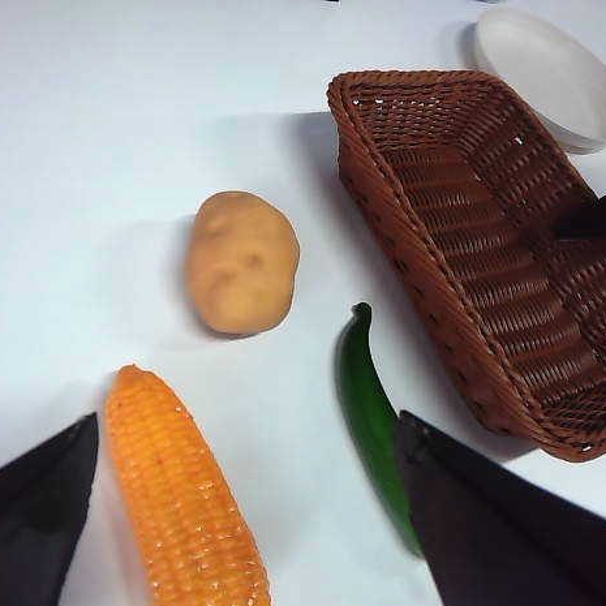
Can the hand, opened 15 centimetres, get around the potato? Reply YES or NO. YES
What's the distance from my viewpoint to the corn? 24.1 centimetres
Give the 3D distance separating the potato near (240, 261) and the cucumber near (374, 422). 11.8 centimetres
